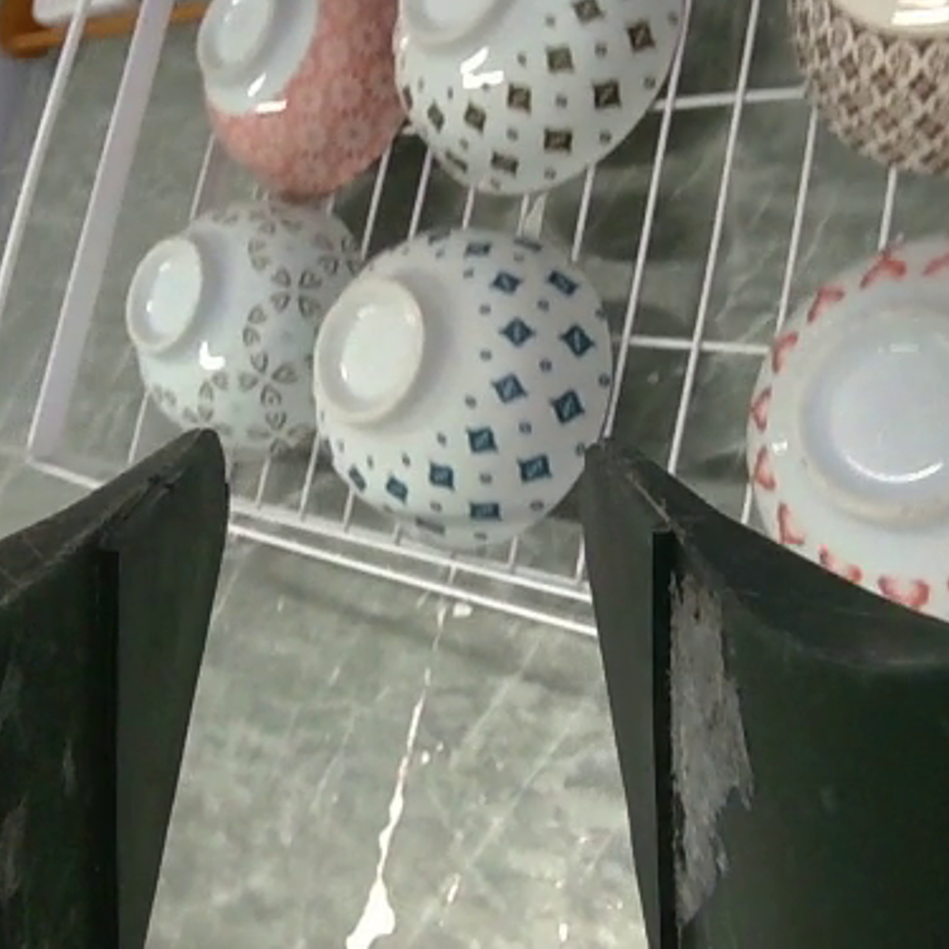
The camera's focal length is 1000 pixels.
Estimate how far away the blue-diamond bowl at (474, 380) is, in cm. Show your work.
Physical size: about 10.3 cm
Opposite edges: (393, 513), (530, 239)
Apparent size = sqrt((530 - 393)^2 + (513 - 239)^2) = 306 px
Depth = focal length * physical size / apparent size = 1000 * 10.3 / 306 = 33.7 cm
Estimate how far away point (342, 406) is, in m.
0.326
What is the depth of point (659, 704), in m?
0.101
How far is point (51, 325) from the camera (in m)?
0.649
